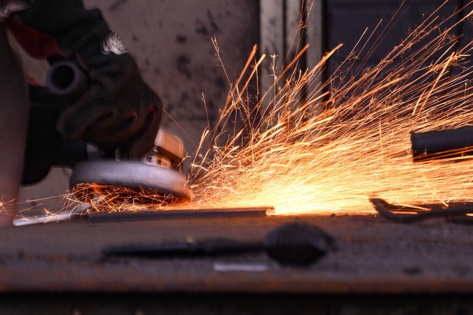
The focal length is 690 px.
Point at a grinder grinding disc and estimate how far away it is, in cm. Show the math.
Position in the image: (131, 176)
Edge pixels: (74, 168), (191, 190)
Size in the image = √((191 - 74)² + (190 - 168)²) = 119 px
Physical size ≈ 12.4 cm
Depth = focal length × physical size / size in the image = 690 × 12.4 / 119 = 71.9 cm
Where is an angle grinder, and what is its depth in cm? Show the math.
Position in the image: (90, 154)
Edge pixels: (30, 112), (192, 195)
Size in the image = √((192 - 30)² + (195 - 112)²) = 182 px
Physical size ≈ 20.1 cm
Depth = focal length × physical size / size in the image = 690 × 20.1 / 182 = 76.2 cm
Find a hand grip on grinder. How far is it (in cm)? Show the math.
Position in the image: (66, 79)
Edge pixels: (48, 71), (86, 87)
Size in the image = √((86 - 48)² + (87 - 71)²) = 41 px
Physical size ≈ 4.0 cm
Depth = focal length × physical size / size in the image = 690 × 4.0 / 41 = 67.3 cm
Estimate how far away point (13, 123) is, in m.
0.684
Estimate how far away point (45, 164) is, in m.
0.776
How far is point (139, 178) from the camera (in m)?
0.722
